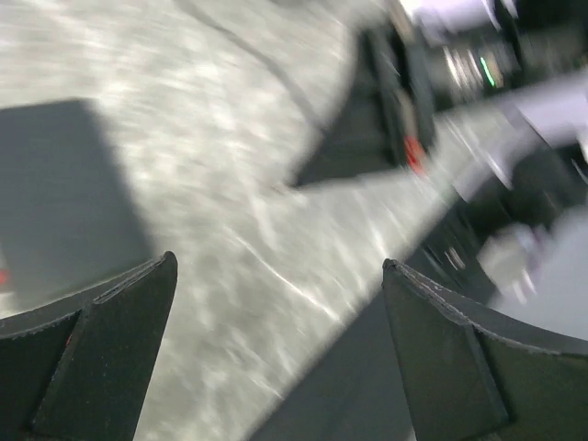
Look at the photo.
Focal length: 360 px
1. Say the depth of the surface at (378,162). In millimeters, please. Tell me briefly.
The range from the camera to the surface at (378,162) is 257mm.
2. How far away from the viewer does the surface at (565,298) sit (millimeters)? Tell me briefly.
The surface at (565,298) lies at roughly 488mm from the camera.
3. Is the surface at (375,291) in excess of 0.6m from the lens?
no
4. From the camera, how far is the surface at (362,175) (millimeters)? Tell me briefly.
In camera coordinates, the surface at (362,175) has a depth of 262mm.
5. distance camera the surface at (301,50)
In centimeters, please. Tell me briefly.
The surface at (301,50) is at a depth of 48.0cm.
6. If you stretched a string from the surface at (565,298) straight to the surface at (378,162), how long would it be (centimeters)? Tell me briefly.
Going straight from the surface at (565,298) to the surface at (378,162) covers 41.6cm.
